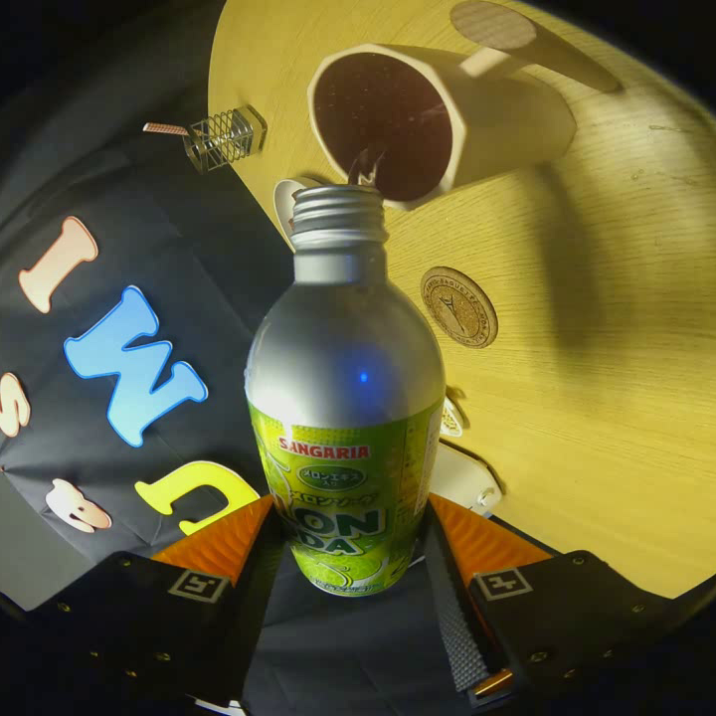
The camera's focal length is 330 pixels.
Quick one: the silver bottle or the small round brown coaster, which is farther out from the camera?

The small round brown coaster

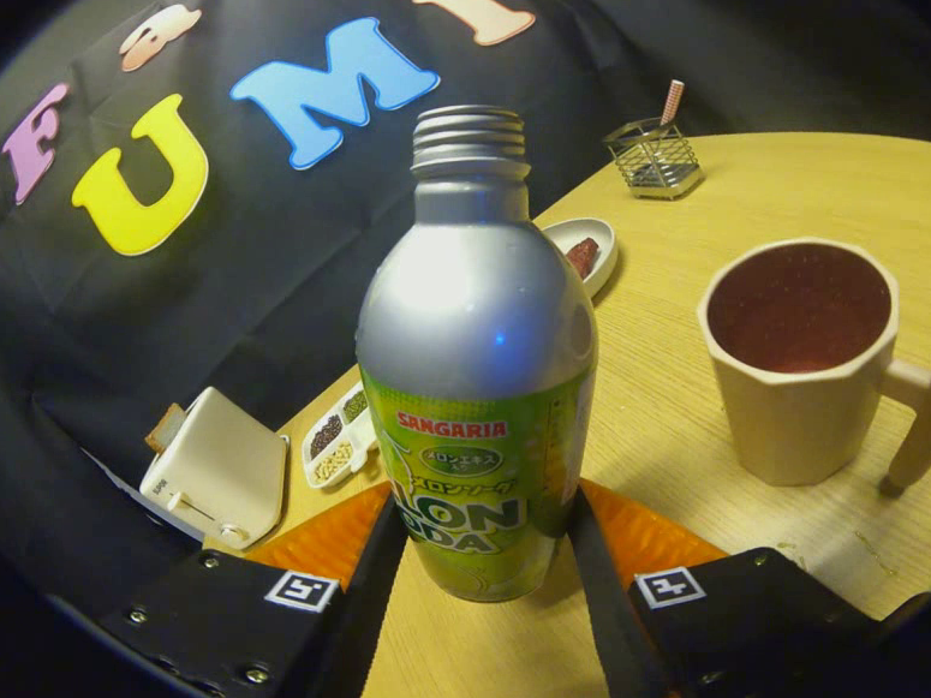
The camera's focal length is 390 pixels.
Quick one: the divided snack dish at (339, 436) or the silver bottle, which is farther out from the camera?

The divided snack dish

